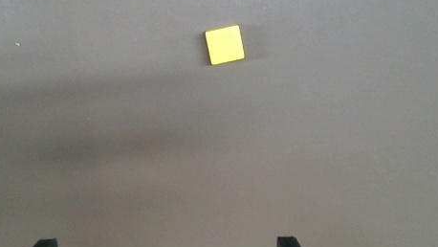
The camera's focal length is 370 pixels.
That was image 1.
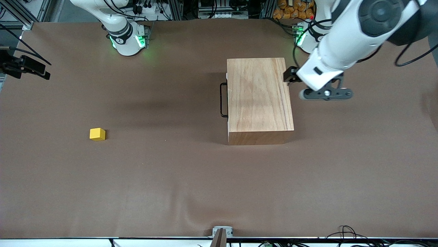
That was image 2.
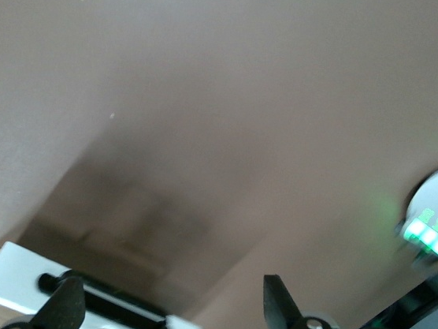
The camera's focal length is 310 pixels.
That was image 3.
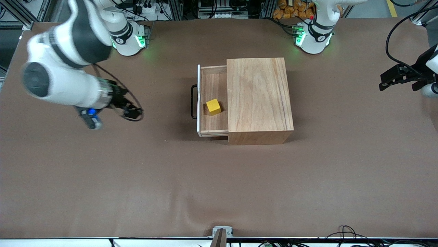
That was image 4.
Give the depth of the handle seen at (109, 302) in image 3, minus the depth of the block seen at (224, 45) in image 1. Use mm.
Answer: -132mm
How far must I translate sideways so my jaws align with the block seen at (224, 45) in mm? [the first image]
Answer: 61mm to the right
